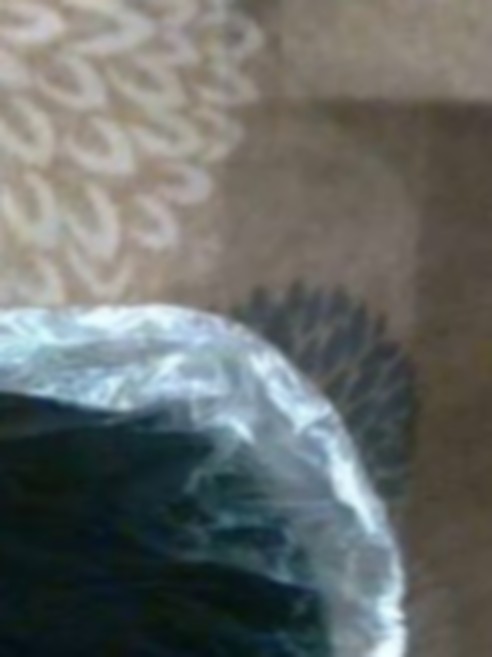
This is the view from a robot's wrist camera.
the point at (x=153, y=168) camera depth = 25.1 in
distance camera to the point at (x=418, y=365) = 35.1 in
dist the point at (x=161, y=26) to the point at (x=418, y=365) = 17.1 in
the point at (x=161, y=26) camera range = 24.2 in
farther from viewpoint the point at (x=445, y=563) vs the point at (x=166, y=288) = the point at (x=445, y=563)
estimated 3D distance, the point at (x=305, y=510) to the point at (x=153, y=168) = 17.8 in
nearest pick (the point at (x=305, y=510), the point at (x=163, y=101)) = the point at (x=305, y=510)
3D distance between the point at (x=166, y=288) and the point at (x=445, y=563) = 20.8 in
